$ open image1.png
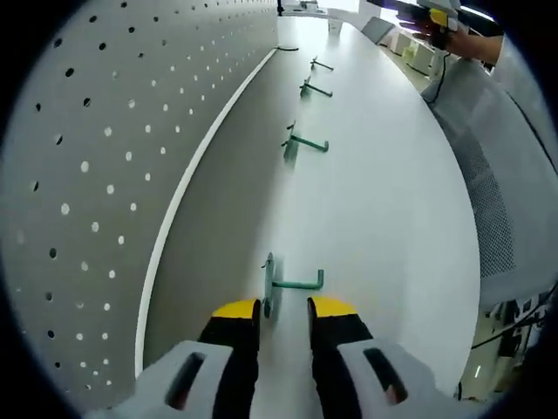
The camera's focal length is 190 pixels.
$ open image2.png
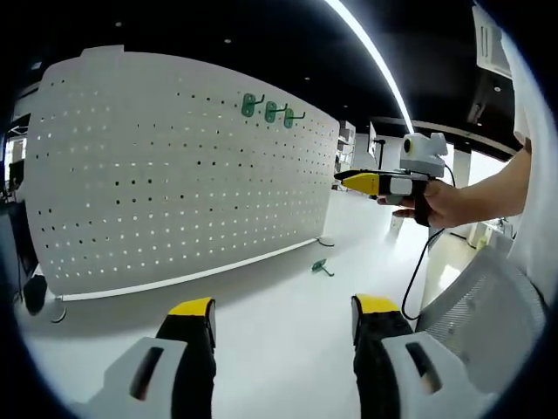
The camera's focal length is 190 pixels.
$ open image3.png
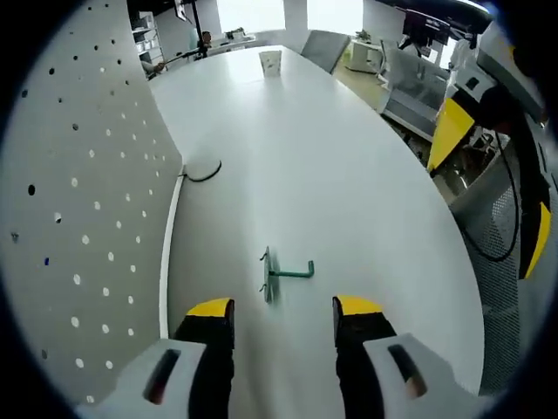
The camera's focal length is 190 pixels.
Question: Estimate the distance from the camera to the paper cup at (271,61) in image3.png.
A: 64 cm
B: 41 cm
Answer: B: 41 cm

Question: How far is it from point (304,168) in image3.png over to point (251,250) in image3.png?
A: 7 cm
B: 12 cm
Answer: B: 12 cm

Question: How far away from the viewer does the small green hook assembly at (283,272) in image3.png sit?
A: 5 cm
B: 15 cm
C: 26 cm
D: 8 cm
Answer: B: 15 cm

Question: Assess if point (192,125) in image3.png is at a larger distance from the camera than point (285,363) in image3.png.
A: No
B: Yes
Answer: B: Yes

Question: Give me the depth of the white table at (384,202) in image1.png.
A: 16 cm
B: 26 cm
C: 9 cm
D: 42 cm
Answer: A: 16 cm

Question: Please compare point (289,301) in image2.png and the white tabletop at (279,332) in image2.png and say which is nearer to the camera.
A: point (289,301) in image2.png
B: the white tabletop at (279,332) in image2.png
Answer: B: the white tabletop at (279,332) in image2.png

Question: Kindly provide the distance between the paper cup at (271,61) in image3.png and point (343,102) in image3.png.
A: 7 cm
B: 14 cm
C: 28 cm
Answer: C: 28 cm

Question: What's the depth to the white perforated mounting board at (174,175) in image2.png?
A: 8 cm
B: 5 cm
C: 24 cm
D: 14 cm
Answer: C: 24 cm

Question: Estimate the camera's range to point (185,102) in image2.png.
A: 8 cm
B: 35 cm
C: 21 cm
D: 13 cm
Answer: C: 21 cm

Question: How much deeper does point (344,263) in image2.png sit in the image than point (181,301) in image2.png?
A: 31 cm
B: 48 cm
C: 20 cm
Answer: C: 20 cm

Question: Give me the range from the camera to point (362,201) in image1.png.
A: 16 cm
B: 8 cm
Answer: A: 16 cm

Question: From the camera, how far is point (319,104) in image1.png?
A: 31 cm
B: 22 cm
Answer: B: 22 cm

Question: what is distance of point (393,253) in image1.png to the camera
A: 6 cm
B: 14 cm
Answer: B: 14 cm

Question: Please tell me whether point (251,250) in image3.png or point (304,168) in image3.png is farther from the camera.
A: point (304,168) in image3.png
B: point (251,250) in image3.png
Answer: A: point (304,168) in image3.png

